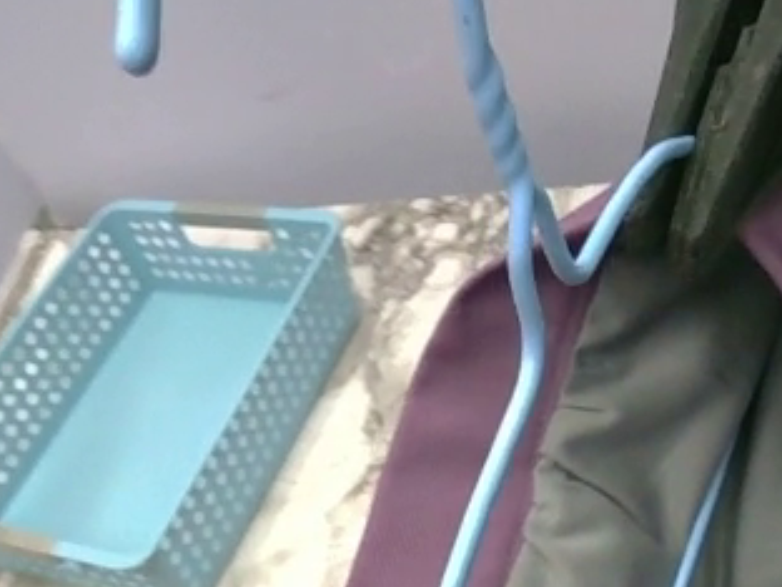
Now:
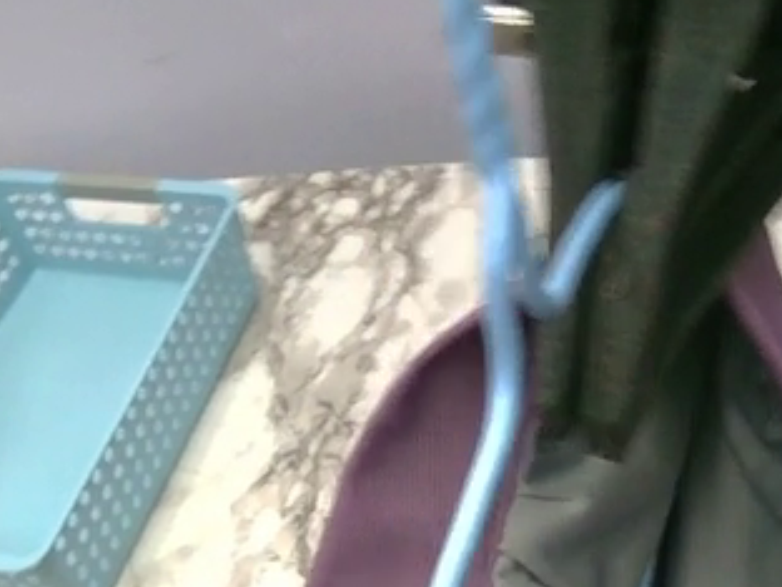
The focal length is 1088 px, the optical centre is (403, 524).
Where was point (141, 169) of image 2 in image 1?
[252, 198]
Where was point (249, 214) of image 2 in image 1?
[352, 239]
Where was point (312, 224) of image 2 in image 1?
[411, 248]
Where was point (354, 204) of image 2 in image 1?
[452, 229]
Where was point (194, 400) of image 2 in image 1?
[294, 414]
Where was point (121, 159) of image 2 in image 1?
[236, 188]
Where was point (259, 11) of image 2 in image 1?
[365, 48]
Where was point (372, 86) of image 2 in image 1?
[472, 117]
